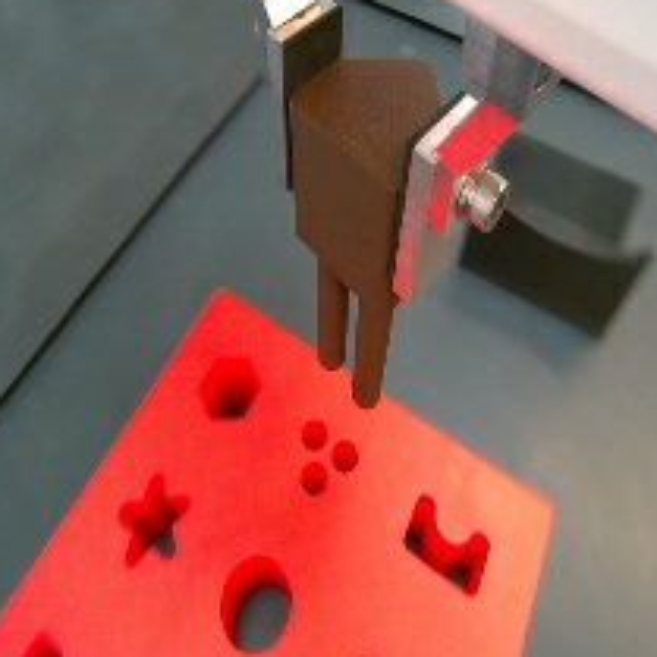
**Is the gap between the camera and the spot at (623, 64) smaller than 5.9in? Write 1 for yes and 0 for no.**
1

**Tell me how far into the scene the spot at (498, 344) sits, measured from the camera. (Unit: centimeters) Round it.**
approx. 38cm

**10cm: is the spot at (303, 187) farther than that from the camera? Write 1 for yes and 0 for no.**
1

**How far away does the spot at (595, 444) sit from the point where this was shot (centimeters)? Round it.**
approx. 34cm

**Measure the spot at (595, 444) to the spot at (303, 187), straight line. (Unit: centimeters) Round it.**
approx. 29cm

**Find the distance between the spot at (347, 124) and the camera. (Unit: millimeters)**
approx. 127mm

